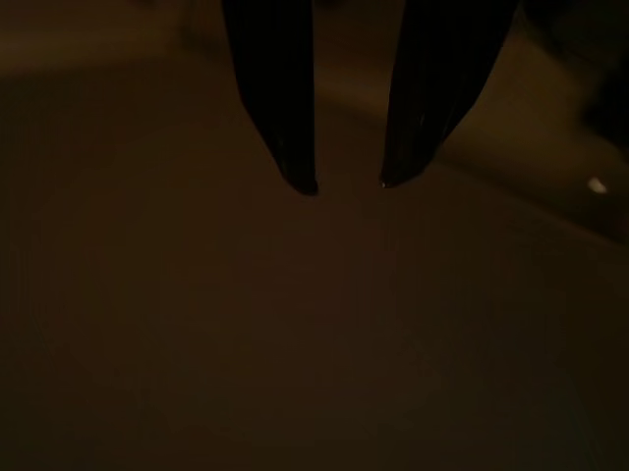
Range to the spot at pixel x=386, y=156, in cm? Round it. 10 centimeters
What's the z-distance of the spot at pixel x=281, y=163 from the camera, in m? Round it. 0.09 meters
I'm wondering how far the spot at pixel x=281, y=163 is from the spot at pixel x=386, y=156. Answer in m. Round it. 0.03 meters
